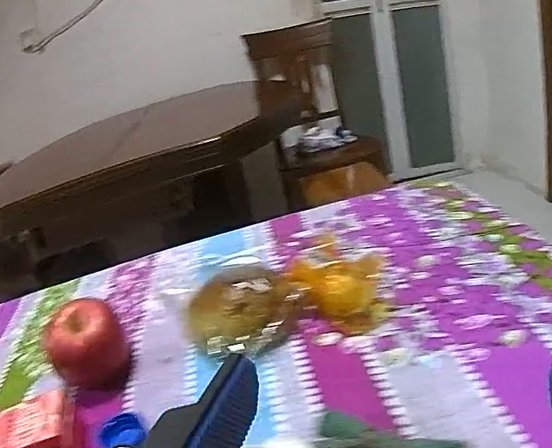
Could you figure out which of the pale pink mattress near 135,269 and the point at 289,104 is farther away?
Not in frame
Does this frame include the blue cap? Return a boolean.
True
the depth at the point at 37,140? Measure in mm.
2181
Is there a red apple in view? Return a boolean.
True
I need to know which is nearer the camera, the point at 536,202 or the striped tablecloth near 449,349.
striped tablecloth near 449,349
